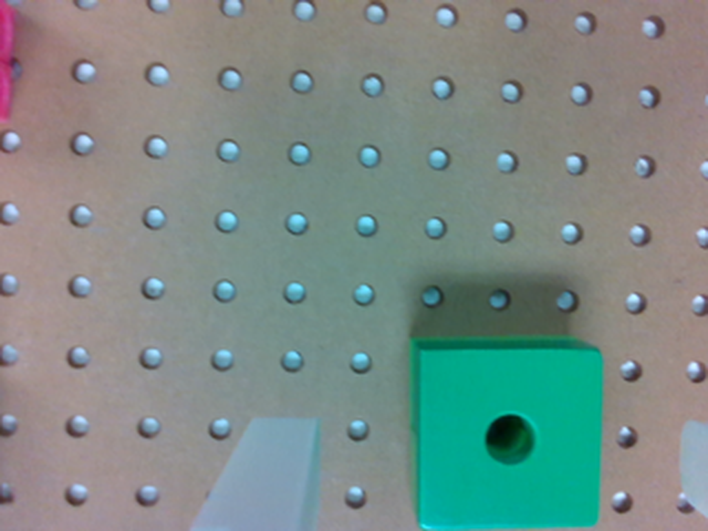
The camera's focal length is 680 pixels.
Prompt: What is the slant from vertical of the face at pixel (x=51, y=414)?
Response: about 90 deg

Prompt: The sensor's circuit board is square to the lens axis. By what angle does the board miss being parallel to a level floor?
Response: about 4 deg

